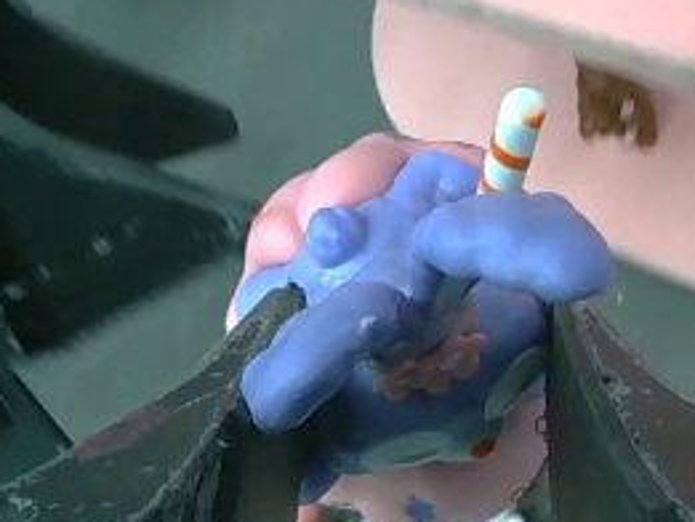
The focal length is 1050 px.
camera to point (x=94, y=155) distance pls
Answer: 11.5 inches
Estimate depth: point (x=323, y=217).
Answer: 5.7 inches
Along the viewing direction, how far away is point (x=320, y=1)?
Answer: 19.6 inches
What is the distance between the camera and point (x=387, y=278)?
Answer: 5.2 inches
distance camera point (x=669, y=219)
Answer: 14.1 inches
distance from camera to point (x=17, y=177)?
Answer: 11.3 inches
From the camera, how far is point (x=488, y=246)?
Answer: 4.8 inches
